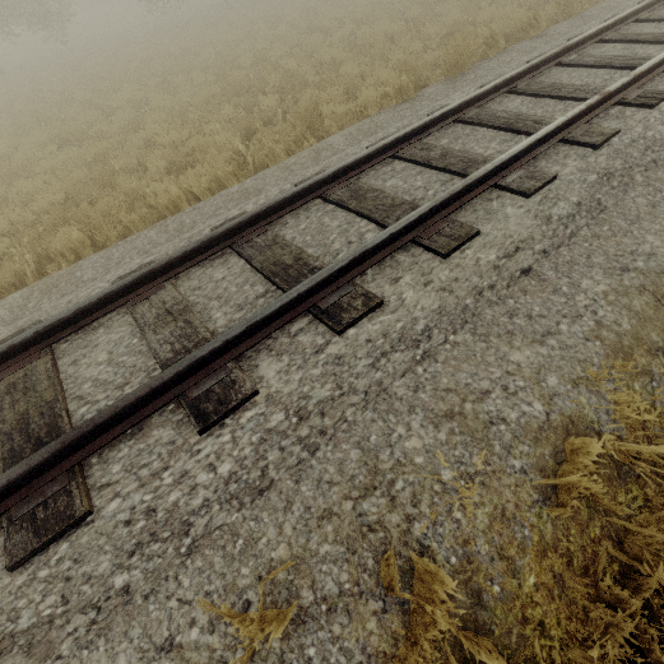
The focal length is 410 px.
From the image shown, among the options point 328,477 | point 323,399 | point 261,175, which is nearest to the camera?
point 328,477

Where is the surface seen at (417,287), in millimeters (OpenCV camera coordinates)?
(724, -385, 3414)

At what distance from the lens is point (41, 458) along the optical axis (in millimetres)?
2731

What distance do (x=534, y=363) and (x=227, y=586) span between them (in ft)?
7.74

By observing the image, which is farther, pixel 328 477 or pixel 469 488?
pixel 328 477

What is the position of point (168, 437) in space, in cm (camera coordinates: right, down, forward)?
(-113, 73, 292)

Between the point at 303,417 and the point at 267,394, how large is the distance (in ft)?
1.09

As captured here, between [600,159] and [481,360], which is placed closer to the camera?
[481,360]

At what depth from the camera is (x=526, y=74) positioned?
237 inches

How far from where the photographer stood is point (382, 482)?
2.53m

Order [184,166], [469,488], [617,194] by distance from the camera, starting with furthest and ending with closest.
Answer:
[184,166] > [617,194] > [469,488]

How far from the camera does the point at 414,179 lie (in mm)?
4699

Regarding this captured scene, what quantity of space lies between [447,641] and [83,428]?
2512mm

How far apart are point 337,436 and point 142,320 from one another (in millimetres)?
2214

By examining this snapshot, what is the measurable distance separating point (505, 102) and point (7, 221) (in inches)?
323

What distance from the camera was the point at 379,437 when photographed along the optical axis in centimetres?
274

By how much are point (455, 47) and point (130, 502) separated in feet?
28.8

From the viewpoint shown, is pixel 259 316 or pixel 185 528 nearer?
pixel 185 528

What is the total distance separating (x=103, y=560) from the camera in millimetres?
2469

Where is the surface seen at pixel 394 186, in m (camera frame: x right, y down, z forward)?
(0.74, -1.72, 4.68)

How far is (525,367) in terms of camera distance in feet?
9.35

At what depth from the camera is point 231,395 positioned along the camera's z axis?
298 centimetres

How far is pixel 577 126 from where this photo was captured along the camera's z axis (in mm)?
4604
